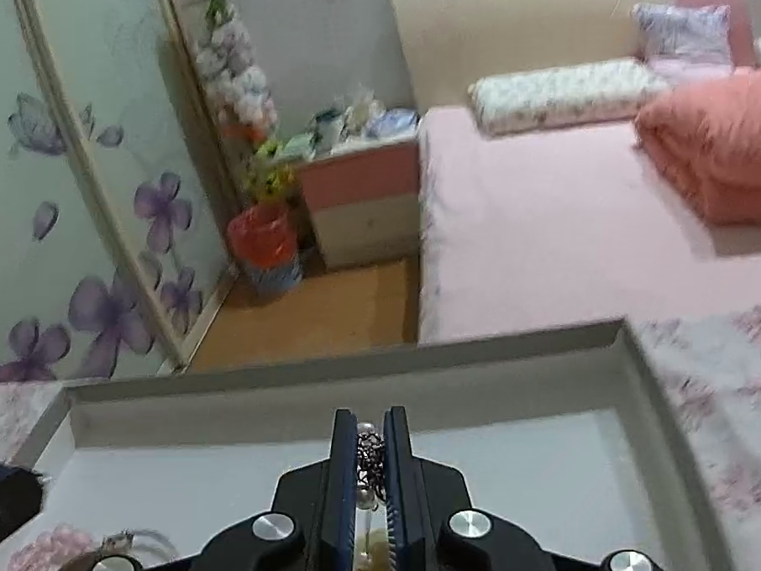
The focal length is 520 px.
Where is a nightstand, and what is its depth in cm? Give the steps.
Position in the image: (359, 190)
Edge pixels: (354, 140), (372, 262)
Size in pixels = √((372 − 354)² + (262 − 140)²) = 123 px
Real size ≈ 46.2 cm
Depth = focal length × real size / size in pixels = 520 × 46.2 / 123 = 195.3 cm
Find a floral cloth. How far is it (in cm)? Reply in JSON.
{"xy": [616, 87], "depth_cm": 141.8}
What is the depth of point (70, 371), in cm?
119.1
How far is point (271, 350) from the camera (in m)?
1.66
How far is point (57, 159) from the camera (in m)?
1.23
